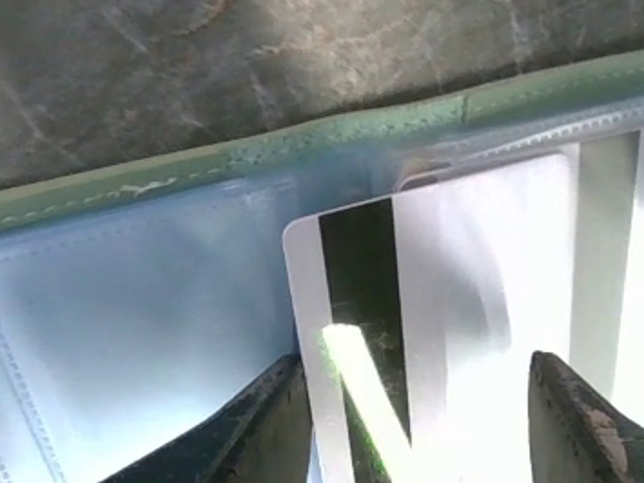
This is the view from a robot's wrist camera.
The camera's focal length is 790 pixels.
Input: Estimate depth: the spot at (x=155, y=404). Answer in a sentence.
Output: The camera's distance to the spot at (x=155, y=404) comes out to 14.8 cm.
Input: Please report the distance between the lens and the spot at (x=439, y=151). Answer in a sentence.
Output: Seen from the camera, the spot at (x=439, y=151) lies at a depth of 14.3 cm.
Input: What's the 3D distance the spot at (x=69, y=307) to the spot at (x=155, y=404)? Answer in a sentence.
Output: The vector from the spot at (x=69, y=307) to the spot at (x=155, y=404) has a length of 2.5 cm.
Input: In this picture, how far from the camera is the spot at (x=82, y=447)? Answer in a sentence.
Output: From the lens, the spot at (x=82, y=447) is about 14.9 cm away.
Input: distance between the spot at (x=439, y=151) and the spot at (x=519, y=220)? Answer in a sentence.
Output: A string stretched from the spot at (x=439, y=151) to the spot at (x=519, y=220) would measure 2.1 cm.
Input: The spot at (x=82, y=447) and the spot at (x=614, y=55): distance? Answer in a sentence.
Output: Measured in 3D, the distance from the spot at (x=82, y=447) to the spot at (x=614, y=55) is 12.5 cm.
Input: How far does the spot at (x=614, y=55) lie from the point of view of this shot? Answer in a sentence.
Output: Relative to the camera, the spot at (x=614, y=55) sits at a depth of 14.8 cm.
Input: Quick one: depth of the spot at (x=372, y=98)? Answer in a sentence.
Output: From the lens, the spot at (x=372, y=98) is about 13.9 cm away.
